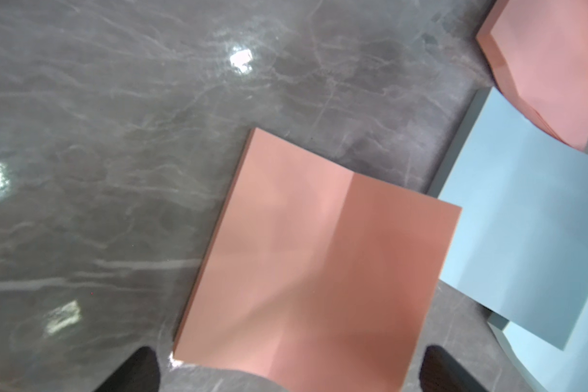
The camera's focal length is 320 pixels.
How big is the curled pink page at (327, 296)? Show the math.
Physical size ~ 7.2 cm
Opposite edges: (207, 252), (420, 330)
Size in the image = sqrt((420 - 207)**2 + (330 - 252)**2) = 227 px
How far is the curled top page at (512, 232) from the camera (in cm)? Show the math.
Physical size ~ 7.6 cm
Opposite edges: (474, 299), (563, 144)
Size in the image = sqrt((563 - 474)**2 + (299 - 144)**2) = 179 px
Distance from the camera = focal length * physical size / size in the image = 320 * 7.6 / 179 = 13.6 cm
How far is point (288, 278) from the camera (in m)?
0.117
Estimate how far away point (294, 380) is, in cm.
11.5
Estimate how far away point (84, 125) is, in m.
0.096
